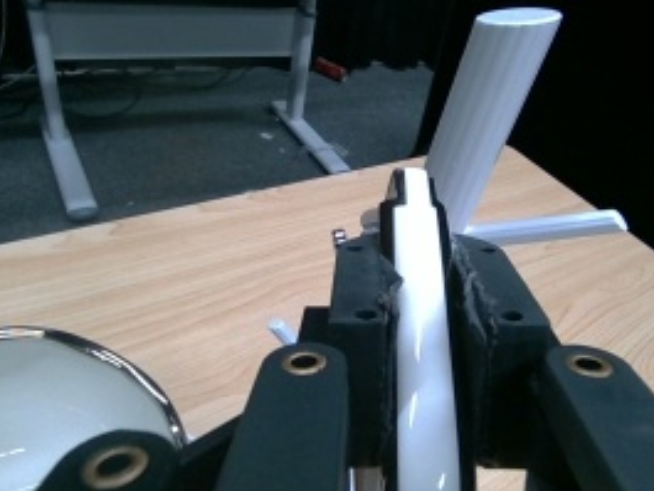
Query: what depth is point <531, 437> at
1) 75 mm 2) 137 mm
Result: 1
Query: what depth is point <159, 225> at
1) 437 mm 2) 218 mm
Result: 1
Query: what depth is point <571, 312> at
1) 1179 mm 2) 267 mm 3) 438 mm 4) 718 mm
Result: 3
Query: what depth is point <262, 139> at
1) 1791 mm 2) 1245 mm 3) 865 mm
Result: 1
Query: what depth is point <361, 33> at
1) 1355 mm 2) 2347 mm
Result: 2
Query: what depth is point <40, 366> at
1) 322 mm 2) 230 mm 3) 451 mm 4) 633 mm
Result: 2
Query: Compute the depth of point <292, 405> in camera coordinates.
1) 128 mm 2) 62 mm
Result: 2
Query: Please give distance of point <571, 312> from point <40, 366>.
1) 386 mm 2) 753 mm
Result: 1
